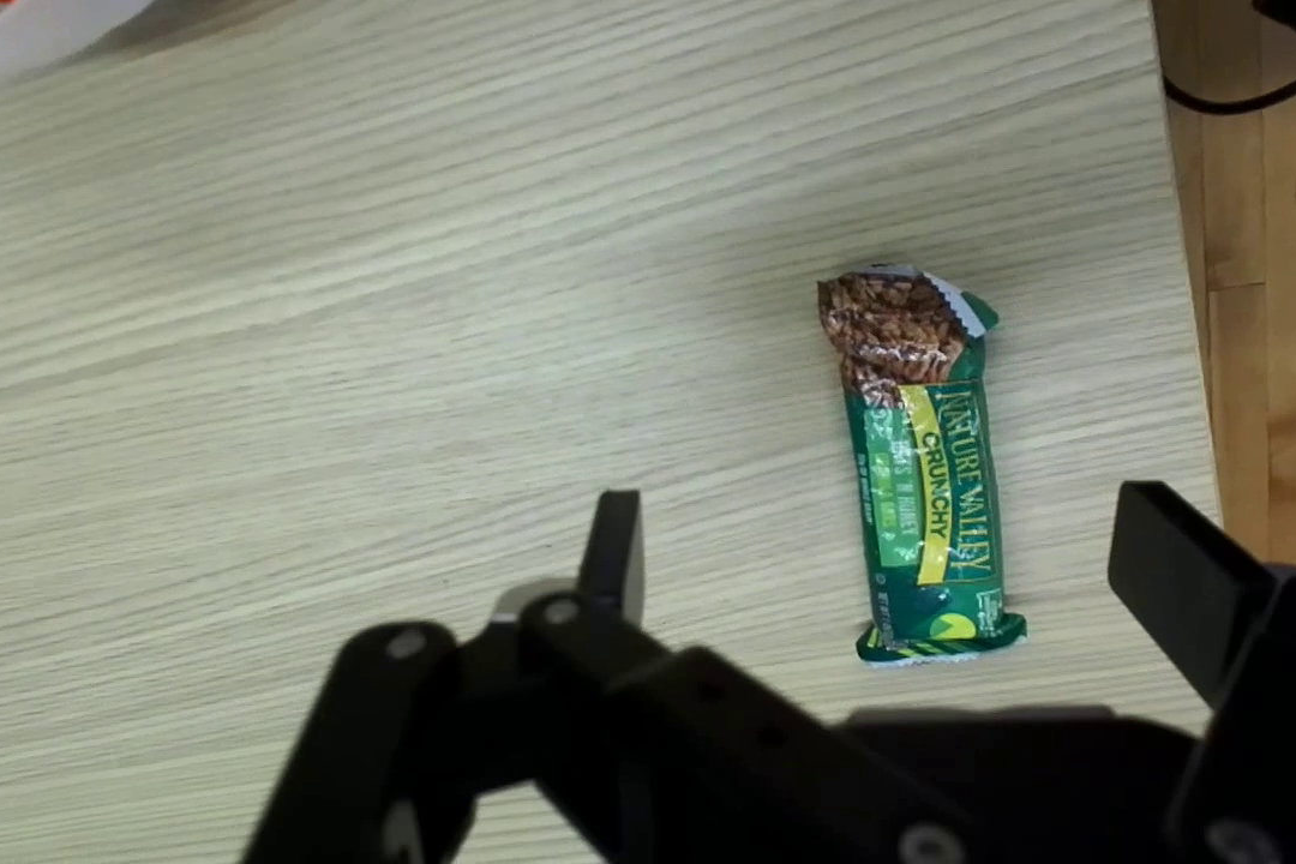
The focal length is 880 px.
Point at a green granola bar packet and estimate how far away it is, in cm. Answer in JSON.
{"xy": [905, 325], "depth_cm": 26.5}
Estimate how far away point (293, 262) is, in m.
0.298
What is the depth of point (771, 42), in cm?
26.5
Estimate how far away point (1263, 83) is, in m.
0.877
